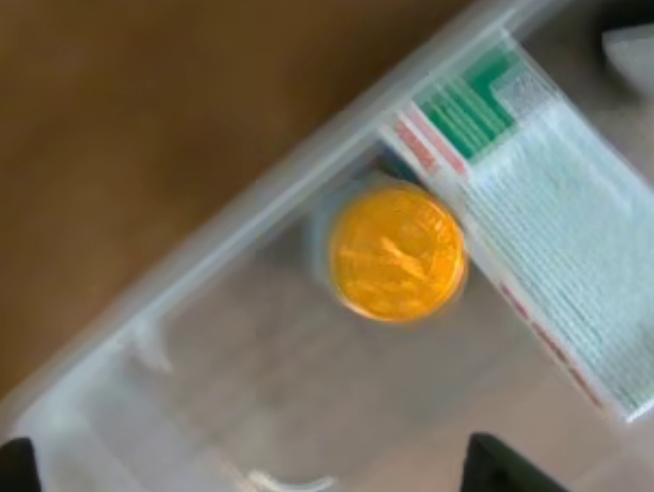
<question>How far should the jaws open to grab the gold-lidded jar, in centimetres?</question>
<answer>3.8 cm.</answer>
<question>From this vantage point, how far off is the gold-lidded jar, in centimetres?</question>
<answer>19.4 cm.</answer>
